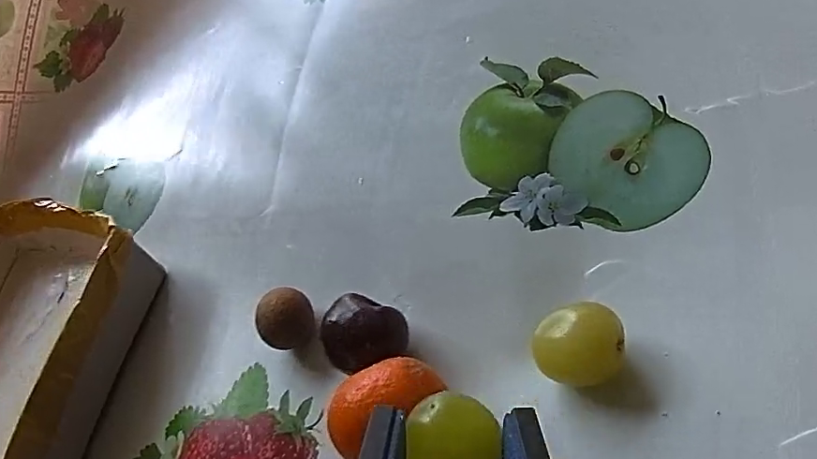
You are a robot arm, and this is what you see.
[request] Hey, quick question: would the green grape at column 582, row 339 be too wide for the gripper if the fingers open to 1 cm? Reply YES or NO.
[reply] YES.
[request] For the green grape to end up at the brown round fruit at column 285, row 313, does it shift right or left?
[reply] Left.
